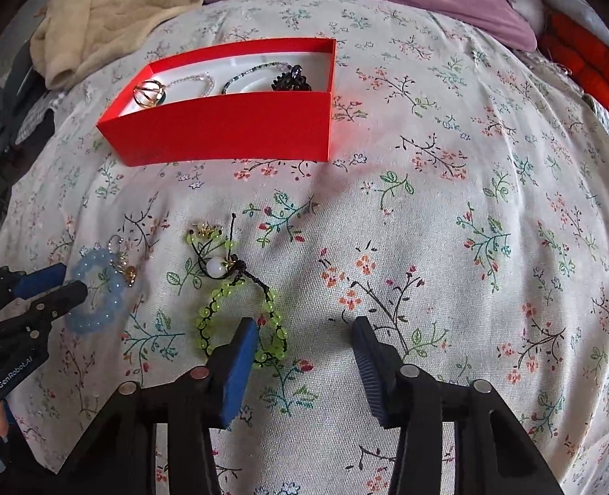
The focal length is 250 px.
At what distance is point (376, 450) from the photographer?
0.287ft

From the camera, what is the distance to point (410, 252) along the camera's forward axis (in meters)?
0.13

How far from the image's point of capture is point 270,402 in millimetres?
105

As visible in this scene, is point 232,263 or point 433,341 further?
point 232,263

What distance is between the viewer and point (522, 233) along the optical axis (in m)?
0.13

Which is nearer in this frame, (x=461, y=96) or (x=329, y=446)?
(x=329, y=446)

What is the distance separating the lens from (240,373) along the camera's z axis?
0.08 metres

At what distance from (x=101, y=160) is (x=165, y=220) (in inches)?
5.22

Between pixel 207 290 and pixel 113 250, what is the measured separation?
91 millimetres

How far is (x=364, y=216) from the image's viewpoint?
0.14m

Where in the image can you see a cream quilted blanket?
(107, 18)

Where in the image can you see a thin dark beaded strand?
[248, 74]

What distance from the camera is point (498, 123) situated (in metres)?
0.17

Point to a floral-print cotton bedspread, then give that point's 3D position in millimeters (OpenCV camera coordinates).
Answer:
[457, 237], at (91, -7, 131)

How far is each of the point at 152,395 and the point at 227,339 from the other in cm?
6.3

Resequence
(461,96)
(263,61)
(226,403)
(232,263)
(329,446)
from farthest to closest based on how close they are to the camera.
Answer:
(461,96) → (263,61) → (232,263) → (329,446) → (226,403)

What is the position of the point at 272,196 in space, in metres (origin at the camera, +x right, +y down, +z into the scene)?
(-0.020, -0.031, 0.152)

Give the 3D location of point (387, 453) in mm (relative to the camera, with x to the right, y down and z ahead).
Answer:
(40, 97, 86)

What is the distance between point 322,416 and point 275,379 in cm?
2.9

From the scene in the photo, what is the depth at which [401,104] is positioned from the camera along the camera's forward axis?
7.30 inches
